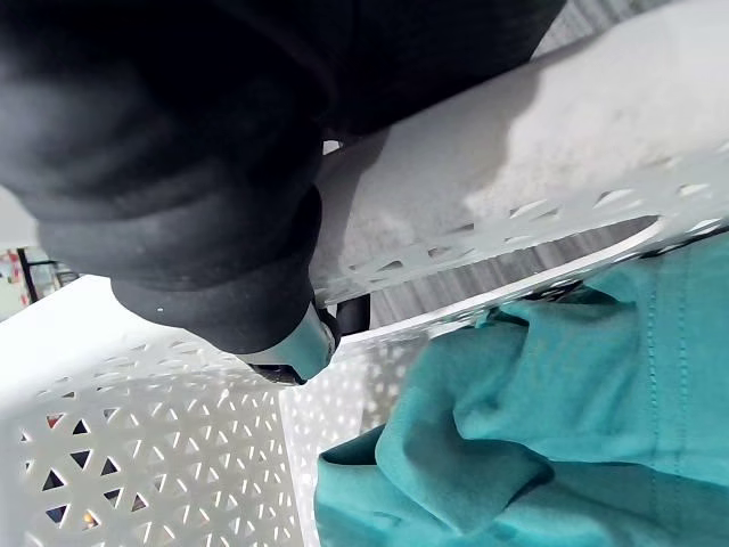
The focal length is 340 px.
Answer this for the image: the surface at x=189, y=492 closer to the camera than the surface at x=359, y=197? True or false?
False.

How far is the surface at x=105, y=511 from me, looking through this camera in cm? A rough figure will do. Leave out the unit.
16

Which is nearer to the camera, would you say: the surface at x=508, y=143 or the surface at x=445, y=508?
surface at x=508, y=143

